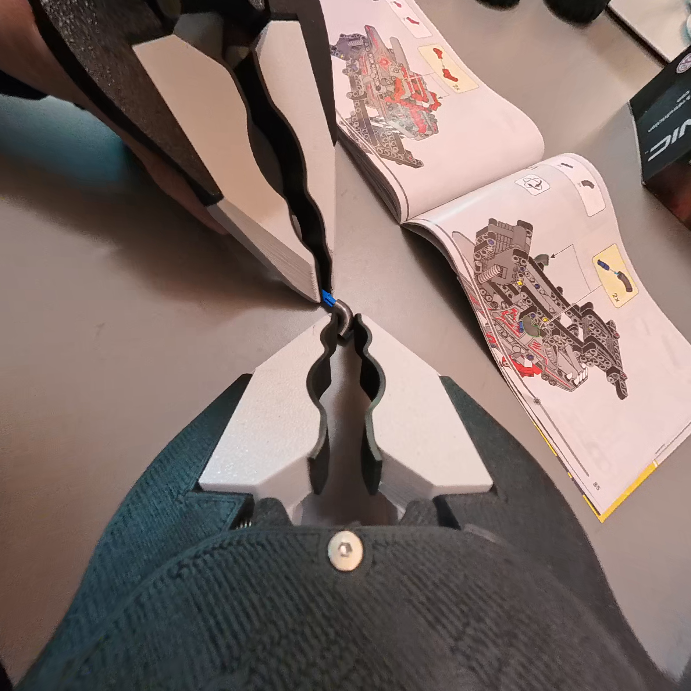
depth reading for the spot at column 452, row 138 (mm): 192
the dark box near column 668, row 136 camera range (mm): 213
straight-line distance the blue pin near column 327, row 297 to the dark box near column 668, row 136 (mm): 279
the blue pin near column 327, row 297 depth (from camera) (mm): 153
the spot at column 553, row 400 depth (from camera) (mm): 163
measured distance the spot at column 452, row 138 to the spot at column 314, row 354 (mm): 181
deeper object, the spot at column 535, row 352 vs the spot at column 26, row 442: spot at column 535, row 352
